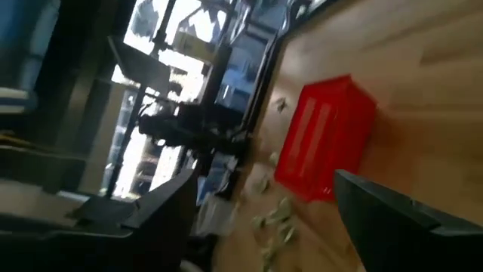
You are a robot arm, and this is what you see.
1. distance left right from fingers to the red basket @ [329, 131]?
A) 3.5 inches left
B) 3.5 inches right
B
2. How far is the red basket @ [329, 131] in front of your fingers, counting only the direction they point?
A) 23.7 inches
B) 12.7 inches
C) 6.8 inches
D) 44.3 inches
C
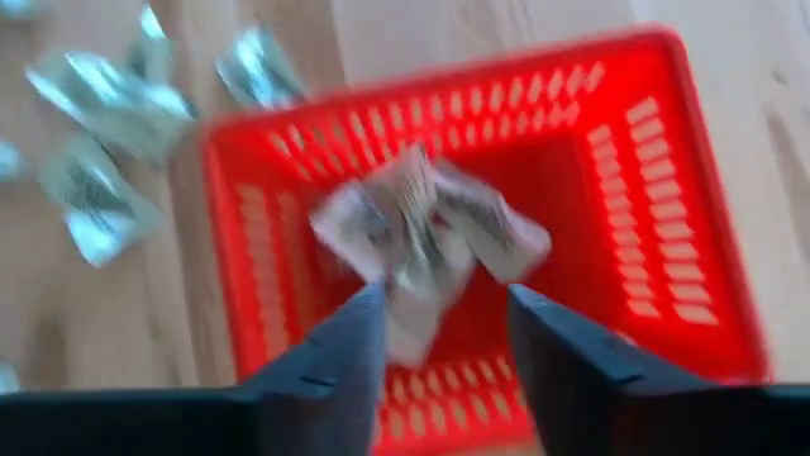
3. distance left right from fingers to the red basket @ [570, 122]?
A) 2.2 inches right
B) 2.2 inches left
A
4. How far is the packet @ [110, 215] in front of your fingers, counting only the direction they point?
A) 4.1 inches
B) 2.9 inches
B
